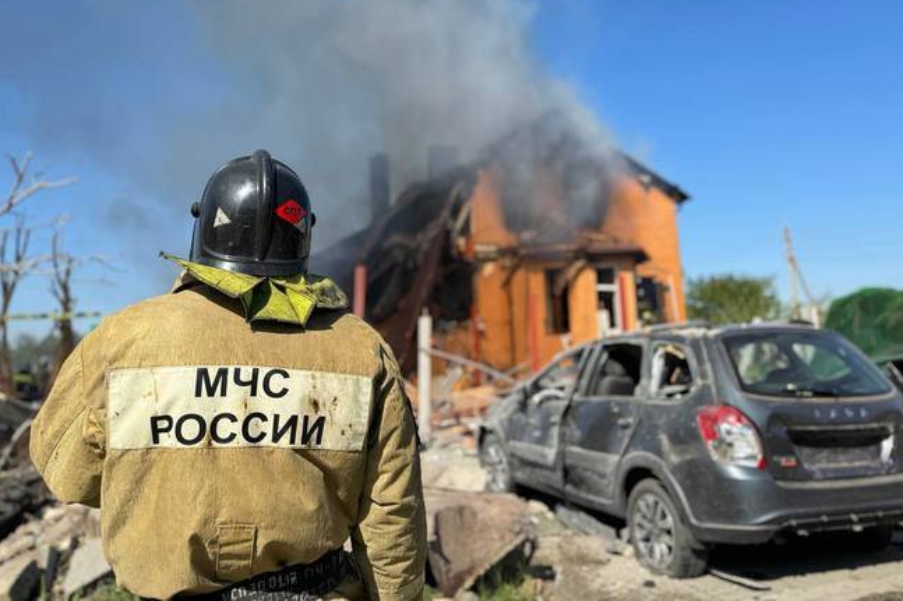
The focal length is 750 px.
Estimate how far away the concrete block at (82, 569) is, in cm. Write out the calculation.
Opposite edges: (60, 587), (106, 558)
Physical span ≈ 33.0 cm
Span in the image = sqrt((106 - 60)^2 + (587 - 558)^2) = 54 px
Distance from the camera = focal length * physical span / span in the image = 750 * 33.0 / 54 = 458.3 cm
